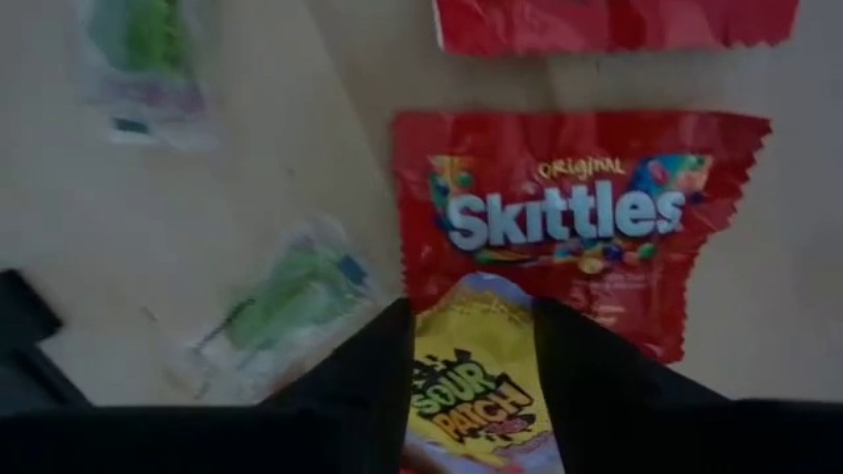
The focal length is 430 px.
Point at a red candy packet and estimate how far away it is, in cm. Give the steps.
Location: (574, 203)
Edge pixels: (402, 237), (707, 237)
Size in pixels = 707 - 402 = 305 px
True size: about 7.5 cm
Distance from the camera = focal length * true size / size in pixels = 430 * 7.5 / 305 = 10.6 cm
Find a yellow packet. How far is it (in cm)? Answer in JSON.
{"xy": [478, 410], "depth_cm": 11.8}
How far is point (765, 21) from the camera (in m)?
0.082
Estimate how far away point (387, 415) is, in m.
0.071
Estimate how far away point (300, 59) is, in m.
0.102
